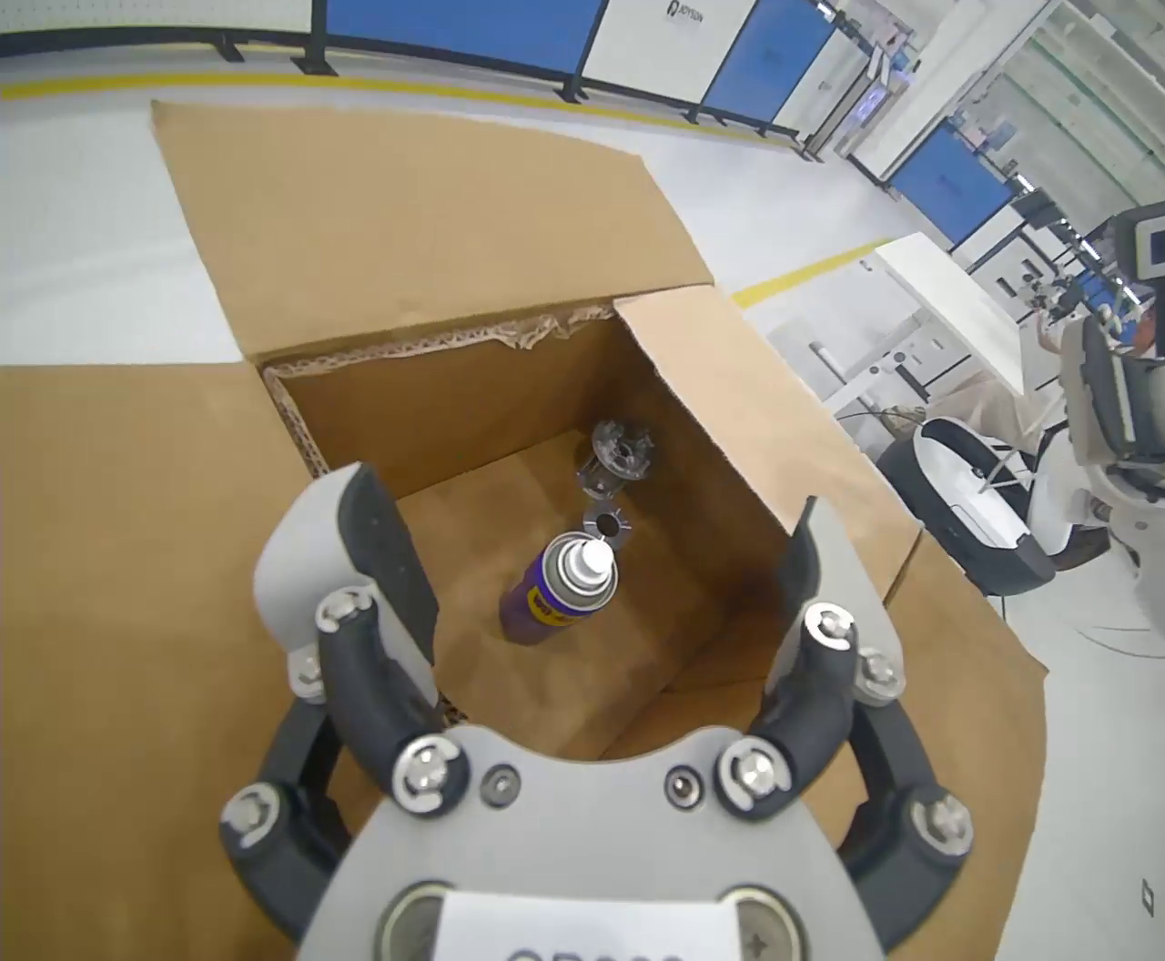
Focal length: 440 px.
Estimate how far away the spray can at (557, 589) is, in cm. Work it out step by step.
True size ≈ 3.9 cm
Edge pixels: (538, 555), (574, 621)
Apparent size = √((574 - 538)² + (621 - 555)²) = 75 px
Depth = focal length × true size / apparent size = 440 × 3.9 / 75 = 22.9 cm
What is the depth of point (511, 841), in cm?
5.3
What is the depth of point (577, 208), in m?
0.264
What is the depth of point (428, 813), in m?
0.055
